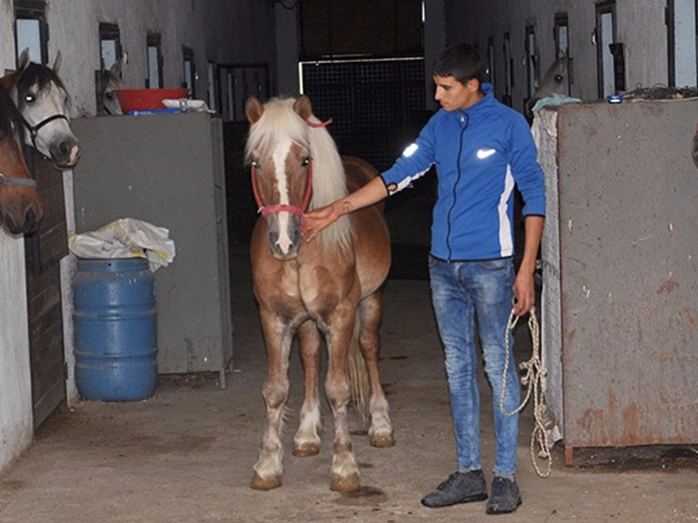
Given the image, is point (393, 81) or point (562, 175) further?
point (393, 81)

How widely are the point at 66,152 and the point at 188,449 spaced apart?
1554 millimetres

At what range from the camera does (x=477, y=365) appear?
8.79 meters

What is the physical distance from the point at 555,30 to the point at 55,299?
6.04 meters

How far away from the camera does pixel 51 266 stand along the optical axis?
727cm

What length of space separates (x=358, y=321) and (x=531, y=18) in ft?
26.0

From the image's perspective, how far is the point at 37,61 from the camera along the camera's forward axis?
25.5 ft

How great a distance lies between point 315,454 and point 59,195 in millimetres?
2029

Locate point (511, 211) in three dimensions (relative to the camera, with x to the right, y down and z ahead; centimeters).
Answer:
(62, -19, 551)

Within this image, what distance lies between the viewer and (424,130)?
565cm

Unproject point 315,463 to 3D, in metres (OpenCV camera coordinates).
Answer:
(-0.15, 0.90, 6.42)

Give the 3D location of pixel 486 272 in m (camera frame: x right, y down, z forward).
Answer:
(0.52, 0.04, 5.38)

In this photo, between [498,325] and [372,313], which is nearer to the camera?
[498,325]

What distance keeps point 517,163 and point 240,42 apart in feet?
50.5

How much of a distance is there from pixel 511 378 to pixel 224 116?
12.8 m

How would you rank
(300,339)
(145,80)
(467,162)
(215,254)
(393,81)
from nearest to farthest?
(467,162) → (300,339) → (215,254) → (145,80) → (393,81)

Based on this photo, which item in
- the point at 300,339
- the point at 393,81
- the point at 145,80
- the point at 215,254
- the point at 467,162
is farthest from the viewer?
the point at 393,81

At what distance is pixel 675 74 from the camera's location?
7533 mm

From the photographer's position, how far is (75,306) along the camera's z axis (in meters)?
7.80

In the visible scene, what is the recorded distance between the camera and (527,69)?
1448 centimetres

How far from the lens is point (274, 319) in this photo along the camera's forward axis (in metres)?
6.11

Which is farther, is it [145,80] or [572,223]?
[145,80]

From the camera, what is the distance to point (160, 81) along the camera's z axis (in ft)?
38.1
